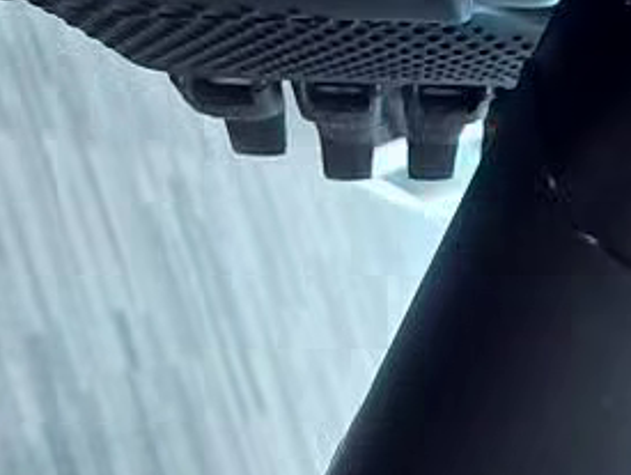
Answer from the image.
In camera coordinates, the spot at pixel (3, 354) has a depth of 106 centimetres.
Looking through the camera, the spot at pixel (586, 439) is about 6 centimetres away.
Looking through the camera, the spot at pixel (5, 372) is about 105 centimetres away.
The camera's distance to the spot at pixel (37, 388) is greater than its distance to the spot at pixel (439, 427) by 102 centimetres.
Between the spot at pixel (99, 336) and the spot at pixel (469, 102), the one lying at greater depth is the spot at pixel (99, 336).
